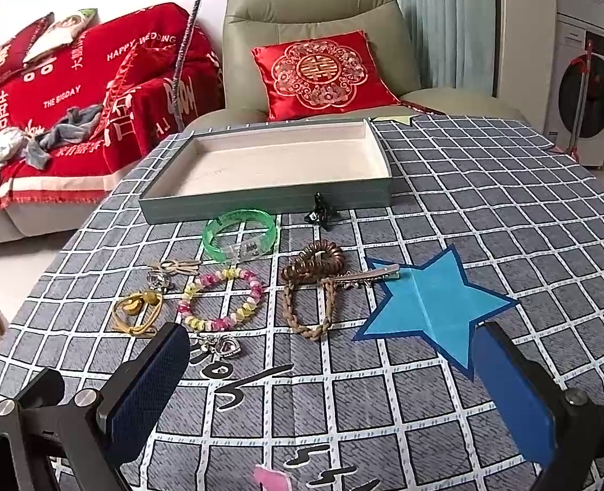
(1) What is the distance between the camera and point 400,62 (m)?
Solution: The camera is 1.122 meters from point 400,62.
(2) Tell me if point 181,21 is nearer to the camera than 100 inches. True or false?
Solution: True.
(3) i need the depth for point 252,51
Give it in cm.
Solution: 107.6 centimeters.
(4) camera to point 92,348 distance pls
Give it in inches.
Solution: 9.4 inches from the camera.
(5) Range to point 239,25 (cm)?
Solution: 108.7 centimeters from the camera.
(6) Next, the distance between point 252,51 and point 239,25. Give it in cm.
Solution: About 16.1 centimeters, straight-line.
